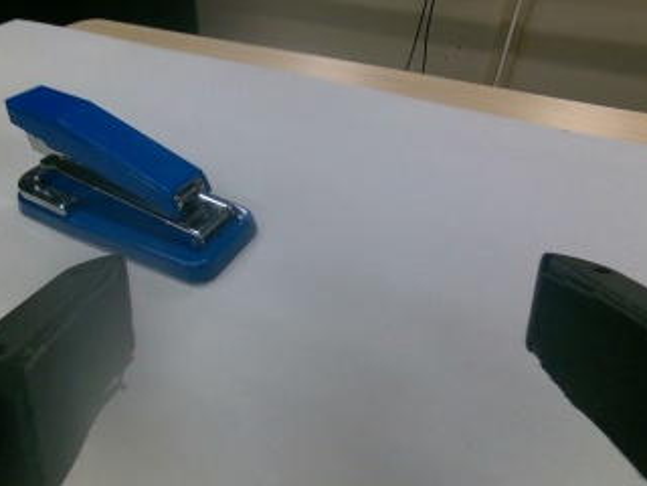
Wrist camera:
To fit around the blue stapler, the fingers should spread 58 mm.
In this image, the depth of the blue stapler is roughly 214 mm.
